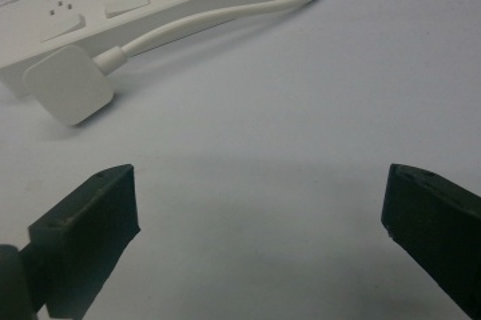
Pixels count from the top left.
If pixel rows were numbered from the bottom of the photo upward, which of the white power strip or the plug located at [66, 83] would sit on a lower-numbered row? The plug.
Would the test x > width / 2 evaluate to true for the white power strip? No.
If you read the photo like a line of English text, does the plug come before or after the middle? Before.
